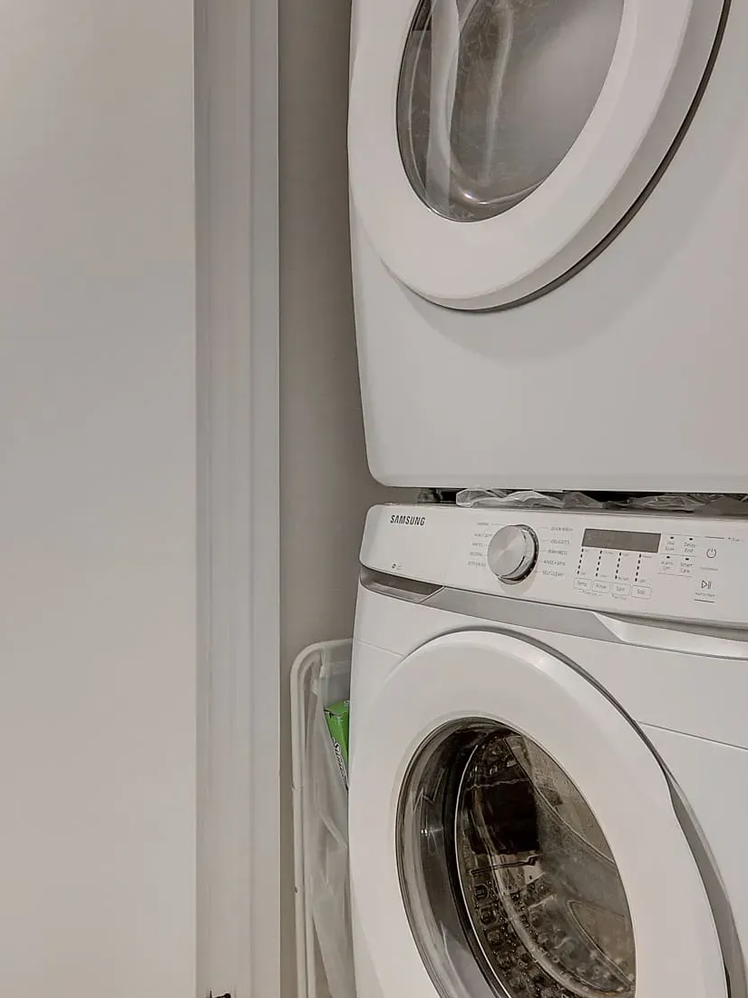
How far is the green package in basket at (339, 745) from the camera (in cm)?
122.2
